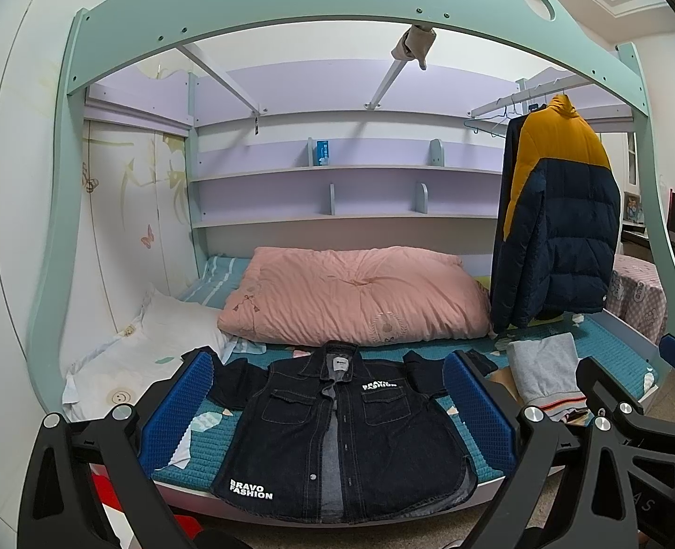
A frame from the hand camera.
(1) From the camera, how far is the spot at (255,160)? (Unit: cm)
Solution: 139.1 cm
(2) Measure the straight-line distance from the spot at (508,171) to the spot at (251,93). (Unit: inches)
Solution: 49.8 in
